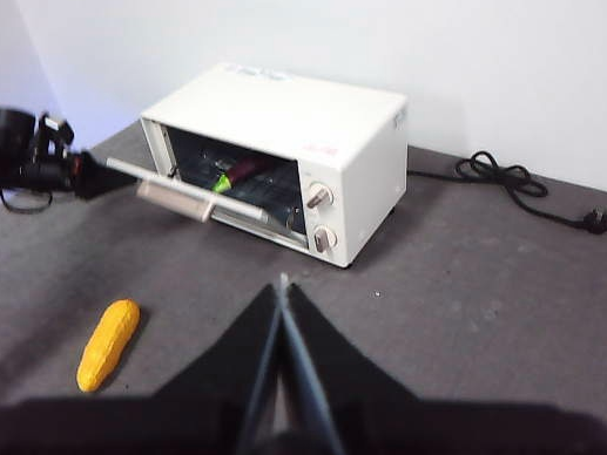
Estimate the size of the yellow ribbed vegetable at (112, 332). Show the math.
True size ≈ 12.7 cm
Edge pixels: (82, 390), (130, 300)
Size in pixels = √((130 − 82)² + (390 − 300)²) = 102 px
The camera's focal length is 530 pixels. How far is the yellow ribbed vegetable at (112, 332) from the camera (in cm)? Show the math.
Distance = focal length × true size ÷ size in pixels = 530 × 12.7 ÷ 102 = 66.0 cm
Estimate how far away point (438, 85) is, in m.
0.909
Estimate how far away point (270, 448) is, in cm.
10.0
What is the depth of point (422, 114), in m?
0.962
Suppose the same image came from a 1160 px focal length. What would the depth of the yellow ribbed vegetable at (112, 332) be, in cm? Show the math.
Distance = focal length × true size ÷ size in pixels = 1160 × 12.7 ÷ 102 = 144.4 cm
